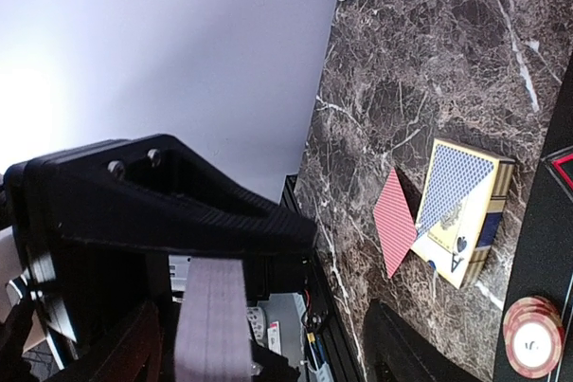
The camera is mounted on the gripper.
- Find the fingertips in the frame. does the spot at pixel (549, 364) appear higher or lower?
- Lower
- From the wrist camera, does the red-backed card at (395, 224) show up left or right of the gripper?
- Right
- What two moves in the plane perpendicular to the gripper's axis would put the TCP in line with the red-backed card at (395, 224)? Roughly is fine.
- Right 12 centimeters / down 8 centimeters
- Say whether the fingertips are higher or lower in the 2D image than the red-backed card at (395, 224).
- Lower
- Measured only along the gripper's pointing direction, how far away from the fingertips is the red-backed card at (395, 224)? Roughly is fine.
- 16 centimeters
